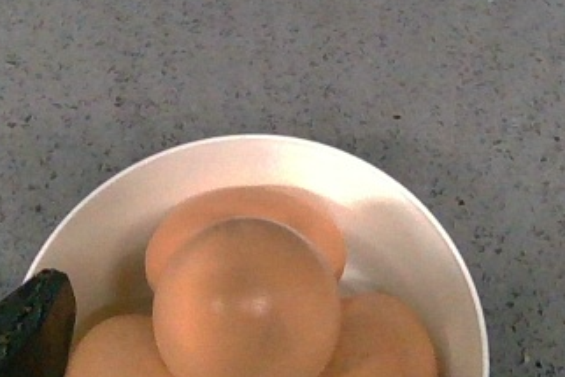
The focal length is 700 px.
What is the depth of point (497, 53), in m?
0.291
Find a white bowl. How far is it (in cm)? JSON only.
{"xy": [402, 255], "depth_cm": 19.6}
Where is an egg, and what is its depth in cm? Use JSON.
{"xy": [246, 312], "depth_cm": 14.1}
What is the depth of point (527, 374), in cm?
21.2
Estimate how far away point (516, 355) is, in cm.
21.5
